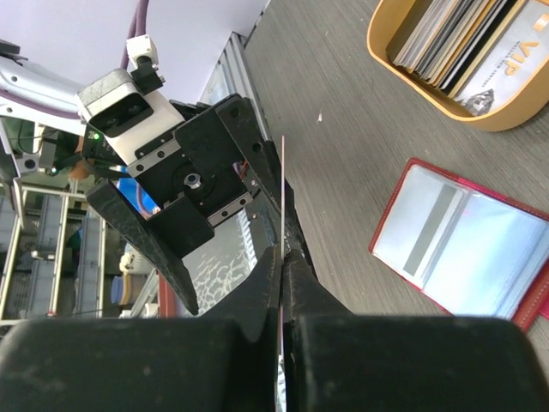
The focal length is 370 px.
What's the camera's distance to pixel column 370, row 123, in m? 0.410
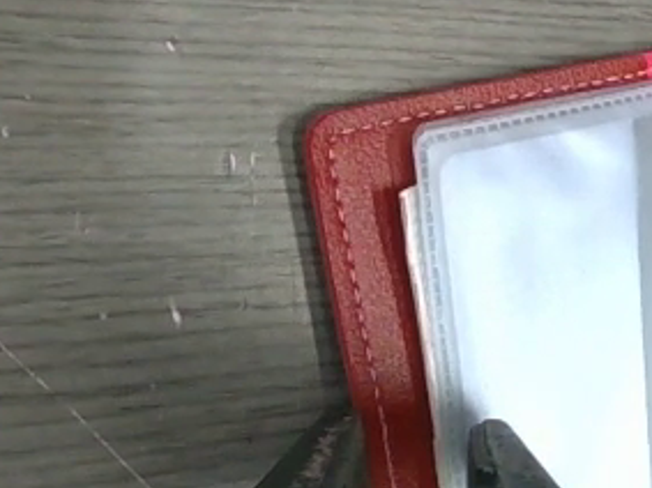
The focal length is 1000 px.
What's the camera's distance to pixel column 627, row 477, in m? 0.162
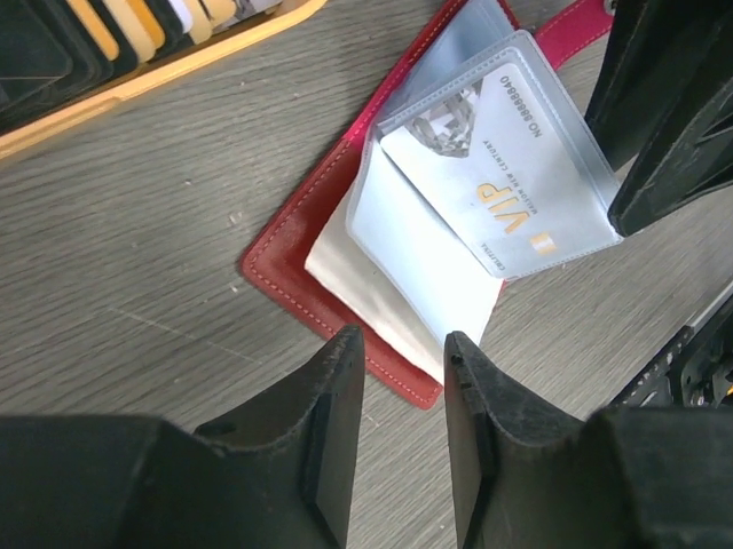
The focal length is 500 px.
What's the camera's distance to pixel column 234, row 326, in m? 0.165
